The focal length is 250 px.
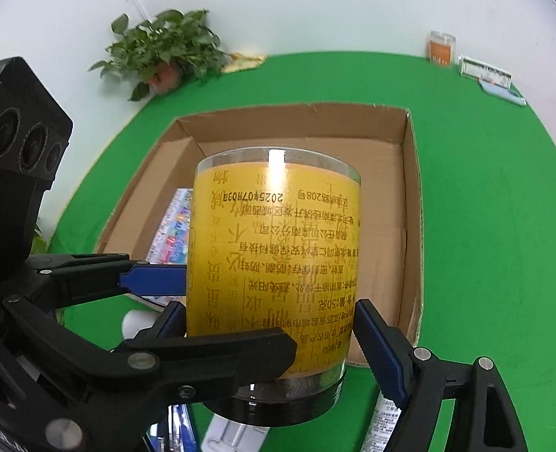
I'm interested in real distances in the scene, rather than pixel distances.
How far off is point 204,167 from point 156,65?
95.6 cm

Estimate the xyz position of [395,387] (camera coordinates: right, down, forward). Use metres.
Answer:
(0.043, 0.057, 0.068)

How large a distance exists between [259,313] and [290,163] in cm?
5.8

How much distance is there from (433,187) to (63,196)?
1123mm

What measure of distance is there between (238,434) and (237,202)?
0.31 m

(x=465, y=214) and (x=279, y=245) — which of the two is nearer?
(x=279, y=245)

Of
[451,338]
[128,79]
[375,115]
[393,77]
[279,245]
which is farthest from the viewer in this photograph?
[128,79]

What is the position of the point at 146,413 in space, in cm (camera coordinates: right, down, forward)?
(-3.3, 4.8, 4.4)

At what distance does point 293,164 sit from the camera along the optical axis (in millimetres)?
95

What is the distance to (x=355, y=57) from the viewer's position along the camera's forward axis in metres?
0.63

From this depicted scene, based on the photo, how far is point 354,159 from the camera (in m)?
0.42

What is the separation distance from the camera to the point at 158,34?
0.61m

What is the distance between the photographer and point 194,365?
0.06 m

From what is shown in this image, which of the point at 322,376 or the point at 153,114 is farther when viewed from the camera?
the point at 153,114

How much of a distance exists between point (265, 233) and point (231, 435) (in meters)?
0.31

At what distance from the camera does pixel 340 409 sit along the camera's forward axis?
0.24m

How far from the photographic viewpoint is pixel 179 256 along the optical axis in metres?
0.37

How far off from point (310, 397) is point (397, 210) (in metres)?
0.33

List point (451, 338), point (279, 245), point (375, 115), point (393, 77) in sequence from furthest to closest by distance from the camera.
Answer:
point (393, 77) → point (375, 115) → point (451, 338) → point (279, 245)

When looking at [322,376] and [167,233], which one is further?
[167,233]

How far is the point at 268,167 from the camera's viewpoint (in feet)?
0.31

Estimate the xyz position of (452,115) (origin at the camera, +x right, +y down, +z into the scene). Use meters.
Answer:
(0.388, -0.248, 0.416)

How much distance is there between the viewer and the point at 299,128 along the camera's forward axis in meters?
0.47
